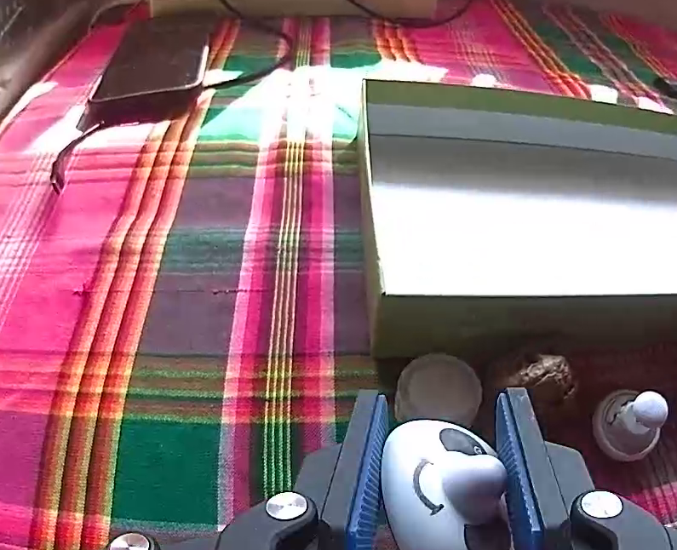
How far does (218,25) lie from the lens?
39.7 cm

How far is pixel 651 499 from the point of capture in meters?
0.15

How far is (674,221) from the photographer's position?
0.805 feet

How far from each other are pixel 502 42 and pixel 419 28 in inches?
2.81

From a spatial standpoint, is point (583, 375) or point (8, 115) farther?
point (8, 115)

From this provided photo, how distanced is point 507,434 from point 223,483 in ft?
0.32

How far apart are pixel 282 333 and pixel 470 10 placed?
1.334 feet

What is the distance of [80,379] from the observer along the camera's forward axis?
0.18 m

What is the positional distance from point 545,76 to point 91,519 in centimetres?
39.5

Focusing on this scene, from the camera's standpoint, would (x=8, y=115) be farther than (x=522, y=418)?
Yes

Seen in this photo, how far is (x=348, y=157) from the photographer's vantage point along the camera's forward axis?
0.882ft

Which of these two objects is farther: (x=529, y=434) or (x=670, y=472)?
(x=670, y=472)

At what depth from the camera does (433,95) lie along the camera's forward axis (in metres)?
0.26

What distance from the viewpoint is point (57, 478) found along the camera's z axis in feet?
0.50

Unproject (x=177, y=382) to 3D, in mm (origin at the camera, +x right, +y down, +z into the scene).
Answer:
(-59, 38, 180)

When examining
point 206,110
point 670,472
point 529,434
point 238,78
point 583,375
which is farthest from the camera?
point 238,78

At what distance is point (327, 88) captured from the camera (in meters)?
0.32

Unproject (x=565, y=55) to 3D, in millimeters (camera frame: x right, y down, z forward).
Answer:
(189, -192, 395)

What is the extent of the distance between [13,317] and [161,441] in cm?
9.4

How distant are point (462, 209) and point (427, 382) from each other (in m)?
0.11

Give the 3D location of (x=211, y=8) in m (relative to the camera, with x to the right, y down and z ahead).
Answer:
(-0.117, -0.223, 0.399)

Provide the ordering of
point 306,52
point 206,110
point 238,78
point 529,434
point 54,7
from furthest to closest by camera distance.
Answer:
point 54,7, point 306,52, point 238,78, point 206,110, point 529,434

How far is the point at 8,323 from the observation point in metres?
0.19
